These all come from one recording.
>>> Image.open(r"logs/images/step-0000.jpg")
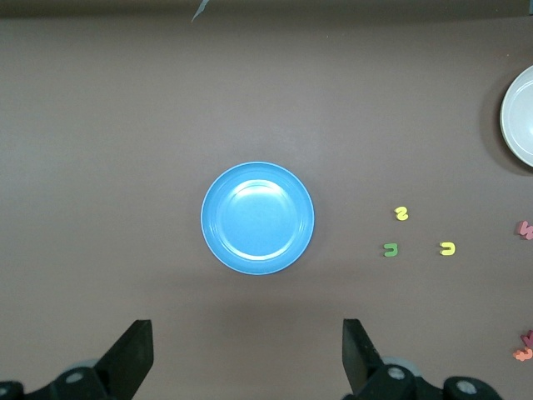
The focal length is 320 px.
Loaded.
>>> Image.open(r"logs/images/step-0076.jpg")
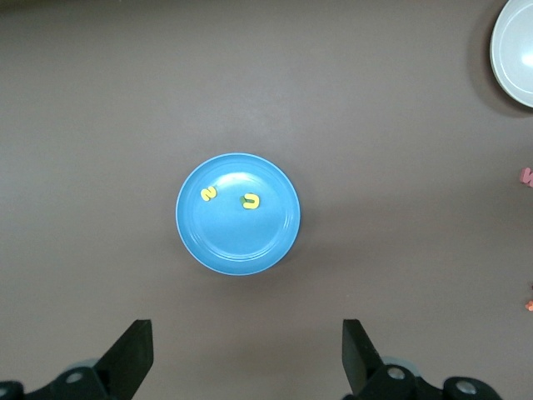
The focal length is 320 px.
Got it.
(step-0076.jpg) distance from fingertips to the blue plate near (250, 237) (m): 0.374
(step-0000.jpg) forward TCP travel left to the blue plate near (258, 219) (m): 0.418
